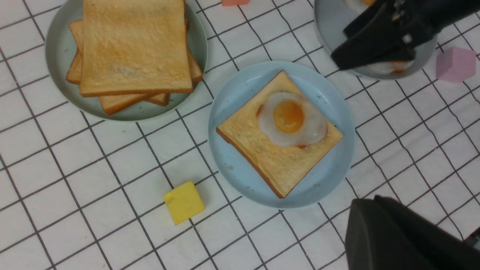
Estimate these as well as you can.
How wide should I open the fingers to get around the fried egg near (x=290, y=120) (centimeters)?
around 7.8 cm
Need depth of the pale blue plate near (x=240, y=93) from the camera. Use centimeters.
around 43.9 cm
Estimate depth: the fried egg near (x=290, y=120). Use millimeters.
around 418 mm
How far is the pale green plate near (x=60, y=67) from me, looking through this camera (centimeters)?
around 40.6 cm
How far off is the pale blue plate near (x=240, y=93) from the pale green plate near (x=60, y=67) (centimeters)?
around 21.8 cm
